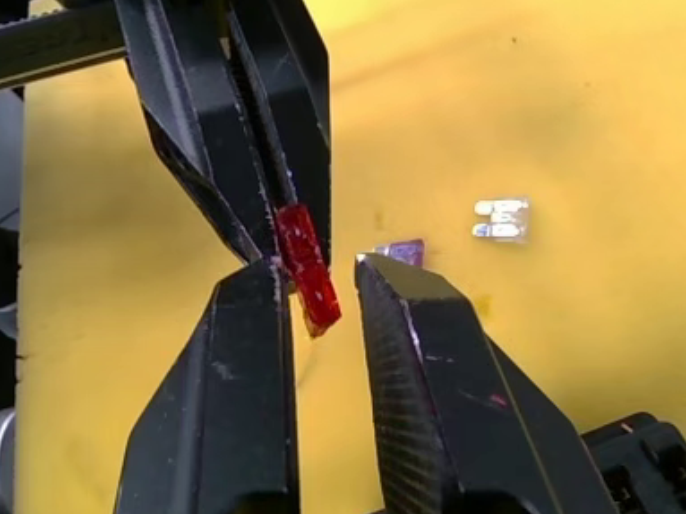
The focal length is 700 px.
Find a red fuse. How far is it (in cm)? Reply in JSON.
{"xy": [305, 273], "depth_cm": 9.7}
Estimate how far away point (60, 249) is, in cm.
31.8
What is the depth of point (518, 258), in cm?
24.4
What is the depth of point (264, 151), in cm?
11.8
